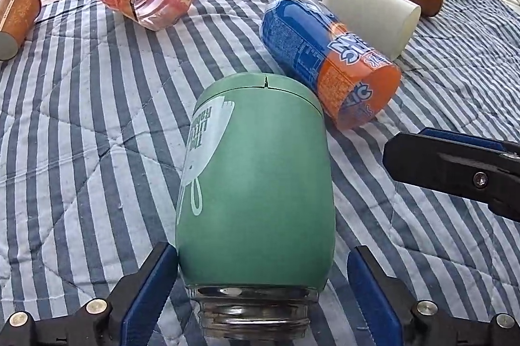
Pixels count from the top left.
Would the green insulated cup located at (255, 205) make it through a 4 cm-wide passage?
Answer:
No
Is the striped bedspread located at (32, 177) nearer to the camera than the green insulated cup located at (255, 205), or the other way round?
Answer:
The green insulated cup
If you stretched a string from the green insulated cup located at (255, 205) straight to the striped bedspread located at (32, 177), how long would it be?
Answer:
18.5 cm
